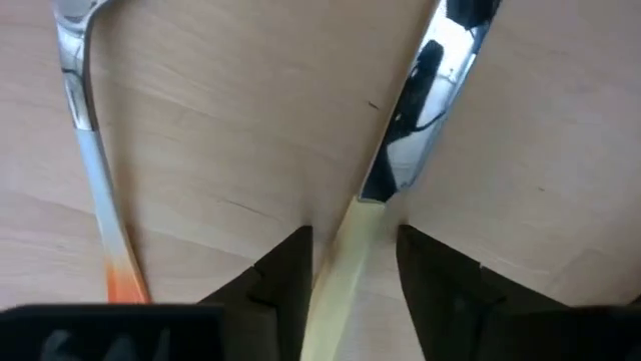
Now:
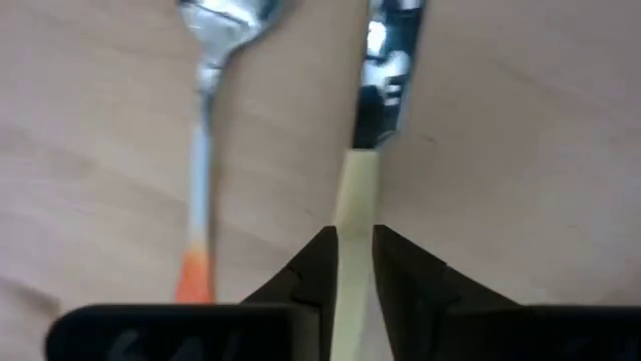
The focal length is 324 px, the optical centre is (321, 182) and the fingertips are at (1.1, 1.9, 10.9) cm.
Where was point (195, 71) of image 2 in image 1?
[59, 41]
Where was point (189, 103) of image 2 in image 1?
[60, 88]
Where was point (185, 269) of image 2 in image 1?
[110, 281]
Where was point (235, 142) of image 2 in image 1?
[135, 133]
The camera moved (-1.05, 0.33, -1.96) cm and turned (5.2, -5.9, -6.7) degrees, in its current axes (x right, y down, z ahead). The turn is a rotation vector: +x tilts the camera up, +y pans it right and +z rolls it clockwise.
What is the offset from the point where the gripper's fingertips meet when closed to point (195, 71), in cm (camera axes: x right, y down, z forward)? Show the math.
Match in image 1: (59, 41)
Lens distortion: small
Corrected for the turn = (59, 41) rotated by (-5.2, 5.9, 6.7) degrees = (132, 59)
Shift in x = 132 − 195 = -63 px
Pixels from centre = 132 − 321 = -189 px
Depth = (focal length × move right − pixels from centre × move ahead) / shift = (324 × (-1.05) − (-189) × (-1.96)) / (-63) = (-340.2 − 370.44) / (-63) = -710.64 / (-63) = 11.3 cm
Right of the camera = (x − centre x) × depth / focal length = (195 − 321) × 11.3 / 324 = -4.4 cm
Down from the camera = (y − centre y) × depth / focal length = (71 − 182) × 11.3 / 324 = -3.9 cm
Offset = (right, down, depth) − fingertips = (-4.4, -3.9, 11.3) − (1.1, 1.9, 10.9) = (-5.5, -5.8, 0.4) cm
Between the fingers? no
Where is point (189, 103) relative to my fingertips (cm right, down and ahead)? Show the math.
Match in image 1: (60, 88)
Lens distortion: small
Corrected for the turn = (60, 88) rotated by (-5.2, 5.9, 6.7) degrees = (126, 99)
Shift in x = 126 − 189 = -63 px
Pixels from centre = 126 − 321 = -195 px
Depth = (focal length × move right − pixels from centre × move ahead) / shift = (324 × (-1.05) − (-195) × (-1.96)) / (-63) = (-340.2 − 382.2) / (-63) = -722.4 / (-63) = 11.5 cm
Right of the camera = (x − centre x) × depth / focal length = (189 − 321) × 11.5 / 324 = -4.7 cm
Down from the camera = (y − centre y) × depth / focal length = (103 − 182) × 11.5 / 324 = -2.8 cm
Offset = (right, down, depth) − fingertips = (-4.7, -2.8, 11.5) − (1.1, 1.9, 10.9) = (-5.8, -4.7, 0.6) cm
Between the fingers? no
